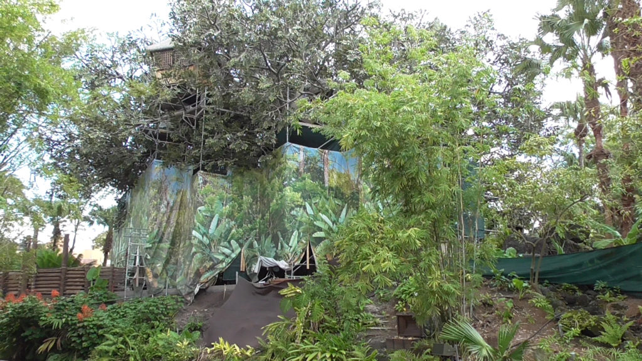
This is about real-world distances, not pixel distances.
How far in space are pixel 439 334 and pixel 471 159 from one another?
3201mm

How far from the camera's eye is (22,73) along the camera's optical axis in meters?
9.65

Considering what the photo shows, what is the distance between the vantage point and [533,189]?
352 inches

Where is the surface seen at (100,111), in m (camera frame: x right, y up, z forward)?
(-7.22, 2.25, 14.61)

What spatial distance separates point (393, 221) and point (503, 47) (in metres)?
11.1

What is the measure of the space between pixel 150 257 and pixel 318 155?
22.1 feet

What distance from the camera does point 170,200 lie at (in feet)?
52.2

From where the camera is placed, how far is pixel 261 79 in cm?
1321

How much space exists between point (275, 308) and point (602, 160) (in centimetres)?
779

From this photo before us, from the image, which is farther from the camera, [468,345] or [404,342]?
[404,342]

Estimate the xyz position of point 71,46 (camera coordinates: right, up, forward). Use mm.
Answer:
(-6647, 3578, 11867)

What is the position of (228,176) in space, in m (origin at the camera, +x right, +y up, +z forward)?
(-3.22, 0.14, 15.52)

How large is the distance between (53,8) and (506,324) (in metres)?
11.9

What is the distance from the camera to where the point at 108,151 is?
15.9m

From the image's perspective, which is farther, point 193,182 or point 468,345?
point 193,182

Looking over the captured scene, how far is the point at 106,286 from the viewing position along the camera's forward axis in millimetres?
14516

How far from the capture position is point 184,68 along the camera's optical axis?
1507 cm

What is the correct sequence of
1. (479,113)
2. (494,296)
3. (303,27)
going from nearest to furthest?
(479,113) < (494,296) < (303,27)

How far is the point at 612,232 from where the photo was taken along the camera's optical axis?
1016 cm

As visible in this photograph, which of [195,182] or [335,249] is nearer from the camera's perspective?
[335,249]

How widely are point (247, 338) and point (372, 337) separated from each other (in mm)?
2760

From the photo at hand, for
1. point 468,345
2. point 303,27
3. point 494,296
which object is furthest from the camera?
point 303,27

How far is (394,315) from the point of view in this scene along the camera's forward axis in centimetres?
1068
